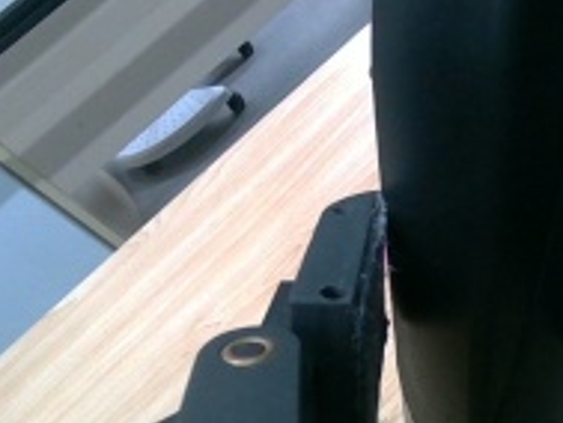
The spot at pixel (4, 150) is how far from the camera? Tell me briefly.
Depth: 1.47 m.

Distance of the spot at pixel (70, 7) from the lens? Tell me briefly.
1.42 m.

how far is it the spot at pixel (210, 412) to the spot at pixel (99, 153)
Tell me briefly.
The distance is about 1.56 m.

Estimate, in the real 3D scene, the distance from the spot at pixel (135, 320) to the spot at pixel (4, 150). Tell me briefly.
That's roughly 1.08 m.

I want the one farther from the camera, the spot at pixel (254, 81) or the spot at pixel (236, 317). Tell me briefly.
The spot at pixel (254, 81) is deeper.

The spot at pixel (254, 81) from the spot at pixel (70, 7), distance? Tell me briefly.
Around 0.78 m.

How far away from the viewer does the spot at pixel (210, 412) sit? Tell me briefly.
The depth is 0.06 m.

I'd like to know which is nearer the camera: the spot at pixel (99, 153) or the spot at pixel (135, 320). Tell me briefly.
The spot at pixel (135, 320) is in front.

